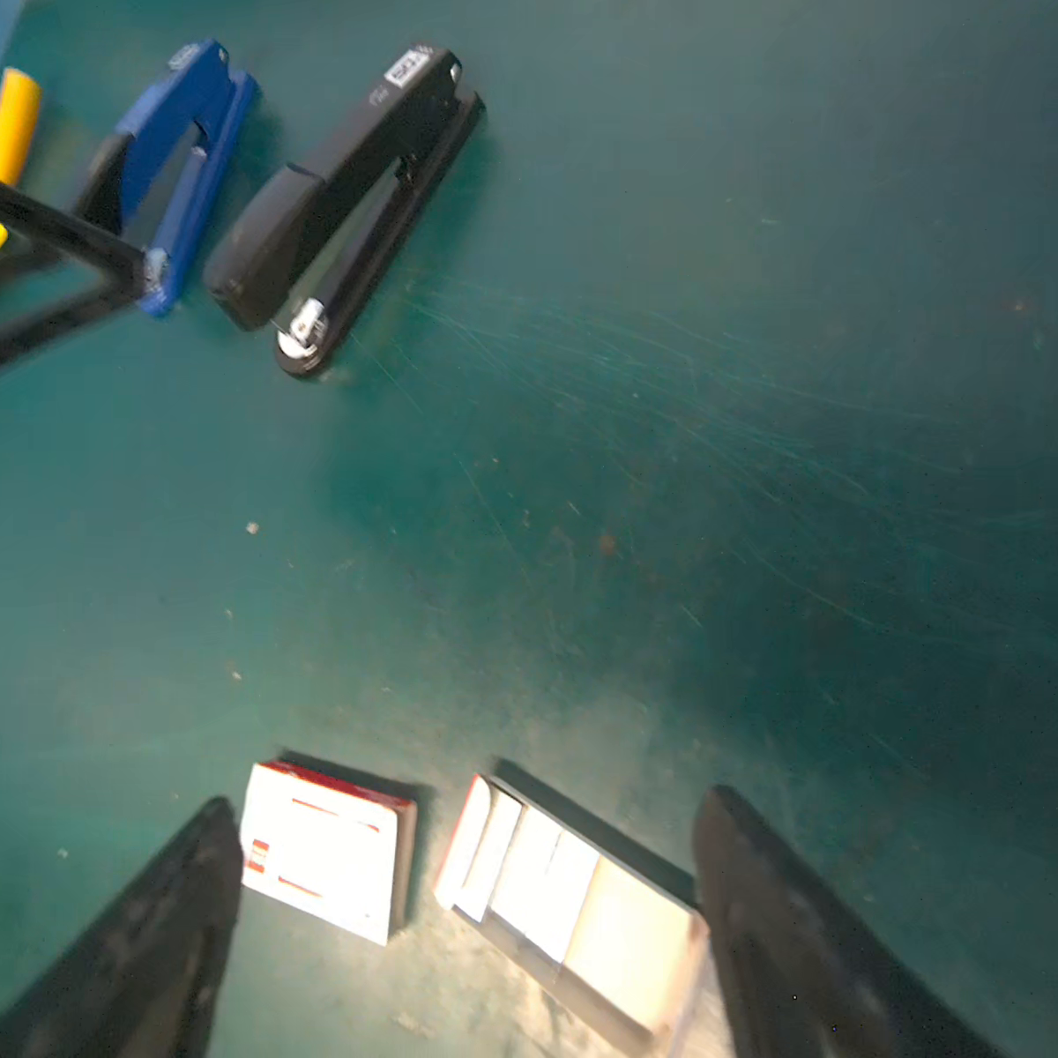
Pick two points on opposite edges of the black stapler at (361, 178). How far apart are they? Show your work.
True size ≈ 14.4 cm
Endpoints: (253, 329), (452, 54)
Apparent size = √((452 − 253)² + (329 − 54)²) = 339 px
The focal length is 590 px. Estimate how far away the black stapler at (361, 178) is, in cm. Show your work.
Depth = focal length × true size / apparent size = 590 × 14.4 / 339 = 25.1 cm
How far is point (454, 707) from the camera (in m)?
0.22
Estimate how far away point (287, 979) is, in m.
0.22
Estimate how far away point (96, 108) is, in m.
0.47
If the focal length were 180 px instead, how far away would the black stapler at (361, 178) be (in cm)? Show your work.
Depth = focal length × true size / apparent size = 180 × 14.4 / 339 = 7.6 cm
